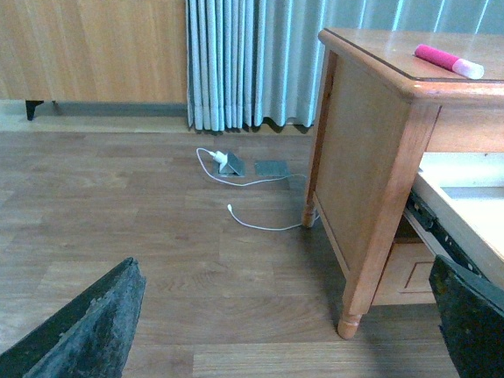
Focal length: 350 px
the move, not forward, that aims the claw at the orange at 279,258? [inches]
no orange in this image

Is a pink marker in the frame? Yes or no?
yes

